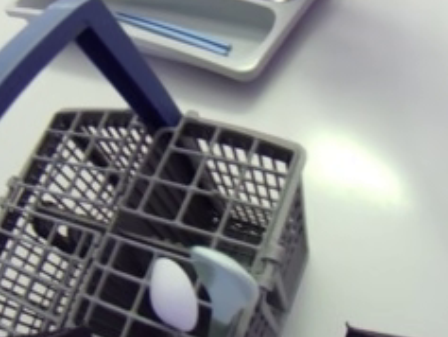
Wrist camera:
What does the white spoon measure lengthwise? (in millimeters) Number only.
28

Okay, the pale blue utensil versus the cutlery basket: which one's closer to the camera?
pale blue utensil

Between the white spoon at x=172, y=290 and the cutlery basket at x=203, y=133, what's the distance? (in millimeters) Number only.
91

